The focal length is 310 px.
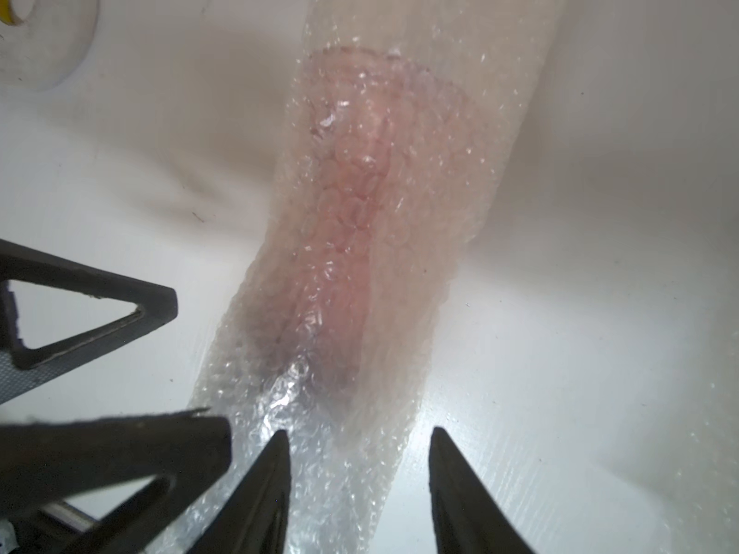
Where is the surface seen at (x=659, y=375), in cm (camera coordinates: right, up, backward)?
(17.8, -5.6, -20.2)

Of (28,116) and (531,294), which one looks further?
(28,116)

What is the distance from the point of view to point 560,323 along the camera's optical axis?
0.206 metres

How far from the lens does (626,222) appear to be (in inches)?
7.88

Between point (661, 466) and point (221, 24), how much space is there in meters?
0.404

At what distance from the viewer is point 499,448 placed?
21.6 centimetres

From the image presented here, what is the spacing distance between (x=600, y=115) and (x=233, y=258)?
25.7 cm

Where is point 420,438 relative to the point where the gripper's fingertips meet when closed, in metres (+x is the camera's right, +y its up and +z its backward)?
(0.040, -0.056, -0.126)

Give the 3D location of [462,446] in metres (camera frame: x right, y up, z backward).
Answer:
(0.063, -0.108, -0.218)

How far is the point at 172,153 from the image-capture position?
0.225m

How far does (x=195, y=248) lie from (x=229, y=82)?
116mm

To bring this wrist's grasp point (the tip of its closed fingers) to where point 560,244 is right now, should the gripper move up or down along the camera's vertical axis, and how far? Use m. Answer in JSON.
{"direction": "up", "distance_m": 0.069}

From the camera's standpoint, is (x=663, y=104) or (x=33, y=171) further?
(x=33, y=171)

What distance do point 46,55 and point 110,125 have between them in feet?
0.258

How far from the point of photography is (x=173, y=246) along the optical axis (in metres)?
0.229

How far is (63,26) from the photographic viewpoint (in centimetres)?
22.8

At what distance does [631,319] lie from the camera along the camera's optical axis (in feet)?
0.663

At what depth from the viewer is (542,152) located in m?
0.201

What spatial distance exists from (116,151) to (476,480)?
30.3cm

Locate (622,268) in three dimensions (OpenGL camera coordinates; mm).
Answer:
(156, 5, -201)

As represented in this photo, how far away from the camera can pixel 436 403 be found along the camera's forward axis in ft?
0.715

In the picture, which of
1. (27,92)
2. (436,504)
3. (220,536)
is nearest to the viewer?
(220,536)

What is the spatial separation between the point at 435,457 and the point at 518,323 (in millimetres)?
144

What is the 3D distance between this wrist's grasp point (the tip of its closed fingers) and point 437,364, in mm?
130

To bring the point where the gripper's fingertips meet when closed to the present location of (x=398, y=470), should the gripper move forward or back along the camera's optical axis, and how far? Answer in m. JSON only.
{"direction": "forward", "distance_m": 0.129}

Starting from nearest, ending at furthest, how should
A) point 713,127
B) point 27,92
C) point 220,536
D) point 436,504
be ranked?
point 220,536
point 436,504
point 713,127
point 27,92

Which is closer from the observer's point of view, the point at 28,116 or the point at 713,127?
the point at 713,127
